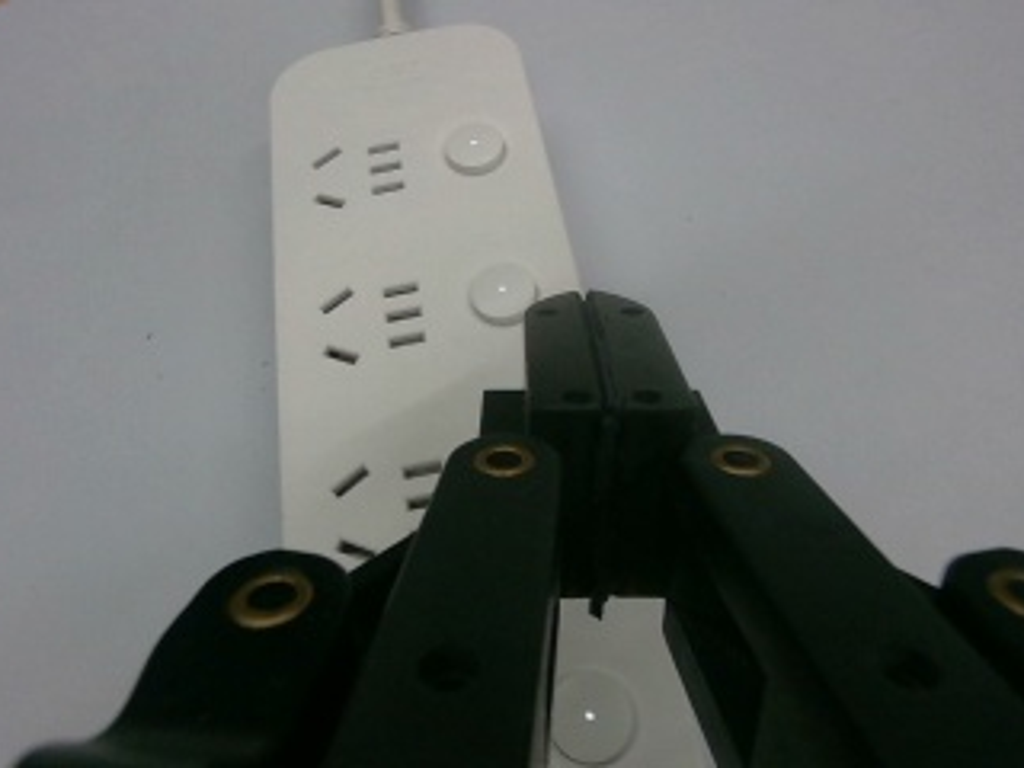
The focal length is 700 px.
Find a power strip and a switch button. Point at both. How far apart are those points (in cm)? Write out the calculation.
Power strip: pixel (408, 241), depth ~ 16.0 cm
Switch button: pixel (497, 292), depth ~ 15.0 cm
Offset in the image plane ~ 2.5 cm
Depth offset = 16.0 - 15.0 = 1.0 cm
Total distance = sqrt(offset in the image plane**2 + depth offset**2) = sqrt(2.5**2 + 1.0**2) = 2.7 cm
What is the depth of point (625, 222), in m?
0.197
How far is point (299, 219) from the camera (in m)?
0.166
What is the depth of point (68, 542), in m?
0.167
